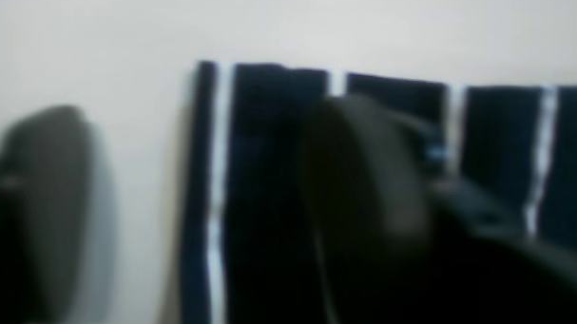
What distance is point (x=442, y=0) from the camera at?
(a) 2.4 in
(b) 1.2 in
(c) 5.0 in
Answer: (c)
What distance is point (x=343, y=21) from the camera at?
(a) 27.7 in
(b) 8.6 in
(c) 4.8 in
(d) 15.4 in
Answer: (c)
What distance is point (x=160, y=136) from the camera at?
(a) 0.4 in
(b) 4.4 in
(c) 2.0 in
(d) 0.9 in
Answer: (b)
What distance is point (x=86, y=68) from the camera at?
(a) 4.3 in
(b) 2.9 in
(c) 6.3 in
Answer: (a)
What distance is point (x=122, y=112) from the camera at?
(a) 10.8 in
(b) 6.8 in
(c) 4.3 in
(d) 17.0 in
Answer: (c)
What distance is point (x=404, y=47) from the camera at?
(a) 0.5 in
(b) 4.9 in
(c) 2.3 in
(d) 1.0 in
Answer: (b)
